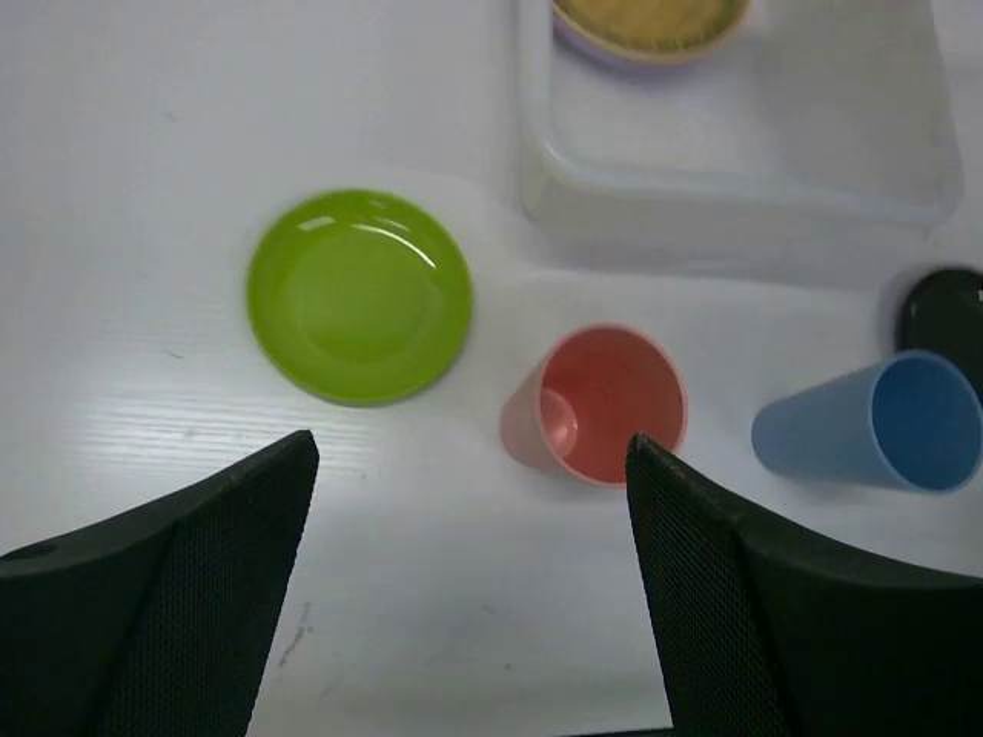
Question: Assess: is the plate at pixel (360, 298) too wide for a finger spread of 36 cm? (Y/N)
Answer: N

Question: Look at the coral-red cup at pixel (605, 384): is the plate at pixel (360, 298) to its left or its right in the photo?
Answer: left

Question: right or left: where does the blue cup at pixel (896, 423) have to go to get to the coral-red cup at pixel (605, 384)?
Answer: left

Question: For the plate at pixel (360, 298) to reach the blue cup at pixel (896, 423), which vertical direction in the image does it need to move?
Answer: down

